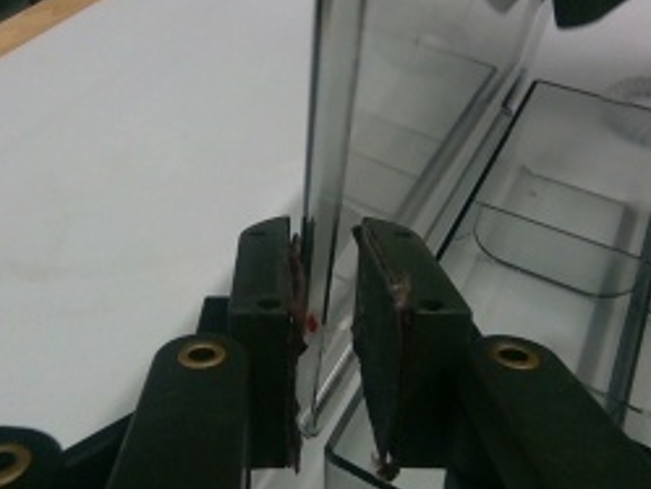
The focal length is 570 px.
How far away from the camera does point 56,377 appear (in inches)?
7.43

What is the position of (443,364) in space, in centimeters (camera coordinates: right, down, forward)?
(1.6, 1.6, 7.8)

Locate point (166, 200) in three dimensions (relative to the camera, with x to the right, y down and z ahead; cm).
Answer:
(-7.2, -2.0, 25.1)

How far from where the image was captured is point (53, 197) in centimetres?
25.1

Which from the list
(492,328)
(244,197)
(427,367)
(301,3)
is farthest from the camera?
(301,3)

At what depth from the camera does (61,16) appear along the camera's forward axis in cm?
38.3

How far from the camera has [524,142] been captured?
0.261 metres

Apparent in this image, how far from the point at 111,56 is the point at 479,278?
25.8 centimetres

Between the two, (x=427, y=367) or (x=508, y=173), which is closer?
(x=427, y=367)

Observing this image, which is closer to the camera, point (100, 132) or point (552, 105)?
point (552, 105)

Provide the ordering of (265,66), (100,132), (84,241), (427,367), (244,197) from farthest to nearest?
(265,66) → (100,132) → (244,197) → (84,241) → (427,367)

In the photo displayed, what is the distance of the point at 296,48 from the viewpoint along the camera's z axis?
1.137 ft

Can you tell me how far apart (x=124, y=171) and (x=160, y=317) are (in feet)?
0.301

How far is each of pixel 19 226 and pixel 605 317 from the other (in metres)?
0.238

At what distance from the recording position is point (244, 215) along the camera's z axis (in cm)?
24.5

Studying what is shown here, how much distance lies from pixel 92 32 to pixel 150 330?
24.8cm

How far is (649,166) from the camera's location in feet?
0.791

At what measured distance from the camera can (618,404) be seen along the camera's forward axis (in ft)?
0.590

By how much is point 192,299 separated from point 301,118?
12.5cm

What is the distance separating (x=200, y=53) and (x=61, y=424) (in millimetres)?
240

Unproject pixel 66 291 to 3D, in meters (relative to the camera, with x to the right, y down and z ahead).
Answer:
(-0.102, 0.019, 0.214)

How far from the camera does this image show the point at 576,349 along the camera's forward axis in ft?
0.665

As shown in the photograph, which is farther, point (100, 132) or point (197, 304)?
point (100, 132)
